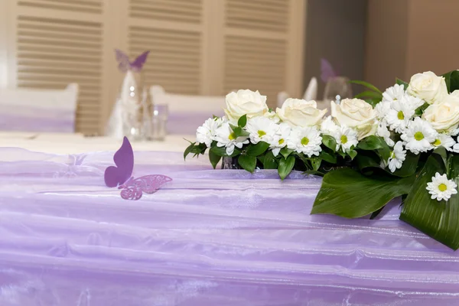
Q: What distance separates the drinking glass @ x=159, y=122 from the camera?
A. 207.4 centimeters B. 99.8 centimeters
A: A
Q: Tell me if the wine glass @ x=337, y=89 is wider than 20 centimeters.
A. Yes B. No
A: B
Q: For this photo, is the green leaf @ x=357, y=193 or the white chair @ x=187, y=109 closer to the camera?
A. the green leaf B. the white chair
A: A
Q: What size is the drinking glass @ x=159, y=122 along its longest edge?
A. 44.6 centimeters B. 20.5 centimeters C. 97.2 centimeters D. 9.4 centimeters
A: D
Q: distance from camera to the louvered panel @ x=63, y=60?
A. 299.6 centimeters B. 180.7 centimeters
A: A
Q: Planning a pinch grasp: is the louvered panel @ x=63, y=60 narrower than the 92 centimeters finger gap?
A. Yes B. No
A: A
